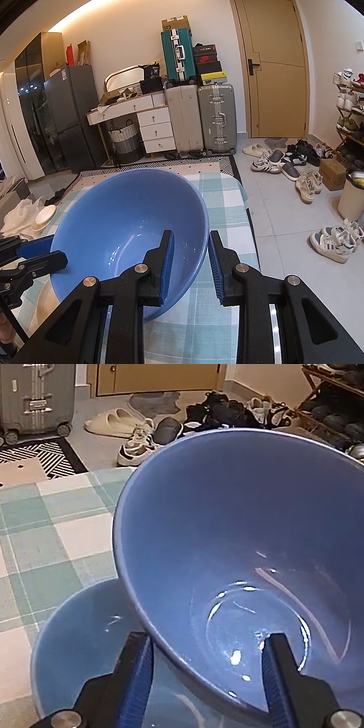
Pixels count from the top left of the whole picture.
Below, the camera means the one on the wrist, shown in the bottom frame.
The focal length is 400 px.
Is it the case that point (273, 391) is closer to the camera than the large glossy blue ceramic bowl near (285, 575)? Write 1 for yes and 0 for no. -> 0
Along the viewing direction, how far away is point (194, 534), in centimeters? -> It's roughly 23.9 centimeters from the lens.
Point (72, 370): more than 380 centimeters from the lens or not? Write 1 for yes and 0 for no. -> 0
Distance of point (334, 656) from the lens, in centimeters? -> 22.0 centimeters.
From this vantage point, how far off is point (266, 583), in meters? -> 0.257 meters from the camera.
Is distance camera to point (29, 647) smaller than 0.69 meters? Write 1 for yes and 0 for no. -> 1
